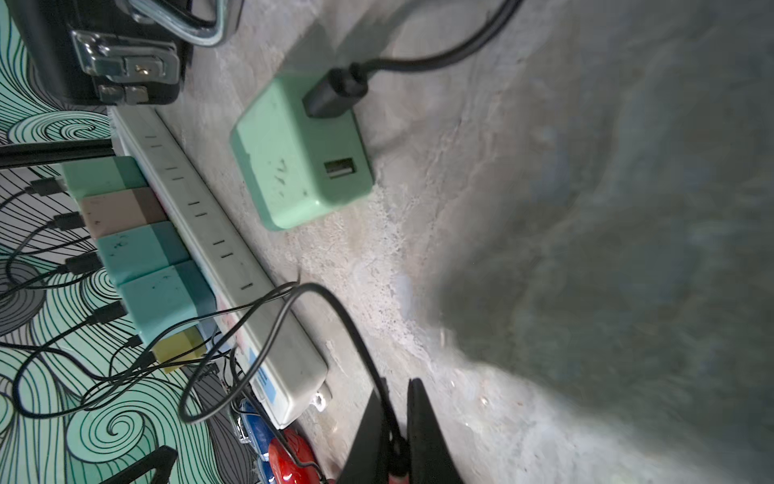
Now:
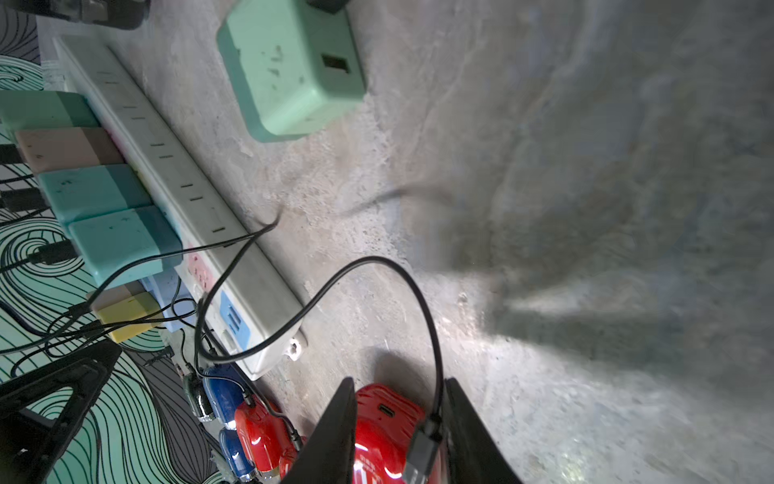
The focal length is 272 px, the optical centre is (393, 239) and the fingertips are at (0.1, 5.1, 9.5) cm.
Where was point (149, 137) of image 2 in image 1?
[186, 196]
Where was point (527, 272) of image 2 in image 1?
[556, 393]
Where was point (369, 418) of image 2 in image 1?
out of view
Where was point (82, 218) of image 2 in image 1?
[130, 278]
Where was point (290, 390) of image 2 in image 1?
[318, 432]
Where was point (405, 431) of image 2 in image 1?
out of view
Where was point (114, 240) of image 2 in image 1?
[156, 299]
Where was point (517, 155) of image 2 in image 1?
[538, 274]
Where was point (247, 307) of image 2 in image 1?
[272, 367]
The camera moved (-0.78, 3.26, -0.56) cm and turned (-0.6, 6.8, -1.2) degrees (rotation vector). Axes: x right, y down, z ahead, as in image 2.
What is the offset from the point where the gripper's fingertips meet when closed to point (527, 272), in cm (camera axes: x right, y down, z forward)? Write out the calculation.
In image 1: (556, 393)
Lens distortion: small
Without the rotation = (556, 393) rotated by (0.6, -6.8, 1.2) degrees = (511, 383)
Parallax in y = 383 - 272 = 111 px
Pixels from centre = 383 - 239 = 144 px
Depth = (focal length * move down - pixels from centre * move ahead) / parallax = (272 * 3.26 - 144 * (-0.56)) / 111 = (886.72 - (-80.64)) / 111 = 967.36 / 111 = 8.7 cm
Right of the camera = (x - centre x) * depth / focal length = (527 - 393) * 8.7 / 272 = 4.3 cm
Down from the camera = (y - centre y) * depth / focal length = (272 - 239) * 8.7 / 272 = 1.1 cm
From the fingertips = (right, down, depth) - fingertips = (4.3, 1.1, 8.7) - (0.1, 5.1, 9.5) = (4.2, -4.0, -0.8) cm
Between the fingers? no
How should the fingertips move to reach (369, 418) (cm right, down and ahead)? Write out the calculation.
In image 1: out of view, so can't triangulate
Depth ~ 13.0 cm
Right of the camera ~ -1.2 cm
Down from the camera ~ 8.0 cm
From the fingertips = (right, down, depth) - fingertips = (-1.2, 8.0, 13.0) - (0.1, 5.1, 9.5) = (-1.3, 2.9, 3.5) cm
Between the fingers? no
